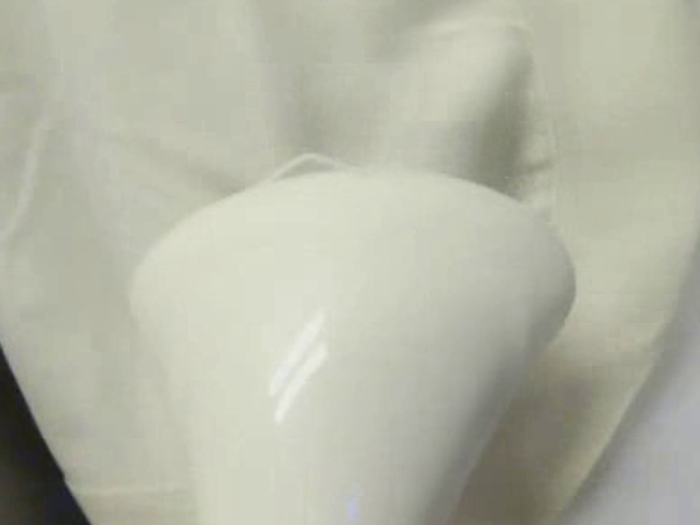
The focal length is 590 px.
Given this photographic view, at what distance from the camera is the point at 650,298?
0.171 m

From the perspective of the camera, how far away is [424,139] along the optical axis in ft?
0.556

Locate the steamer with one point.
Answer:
[331, 408]

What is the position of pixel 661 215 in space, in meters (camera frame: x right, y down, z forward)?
(0.099, -0.021, 0.172)

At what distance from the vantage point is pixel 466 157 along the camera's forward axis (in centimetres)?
17.1

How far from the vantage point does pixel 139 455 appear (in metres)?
0.170

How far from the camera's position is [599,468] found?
0.185 m

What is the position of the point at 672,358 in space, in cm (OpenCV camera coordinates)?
(11.7, 3.5, 18.9)

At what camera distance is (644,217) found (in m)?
0.173

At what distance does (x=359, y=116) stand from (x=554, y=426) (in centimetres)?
12.6

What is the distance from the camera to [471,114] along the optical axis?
0.169m

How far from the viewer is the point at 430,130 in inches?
6.66
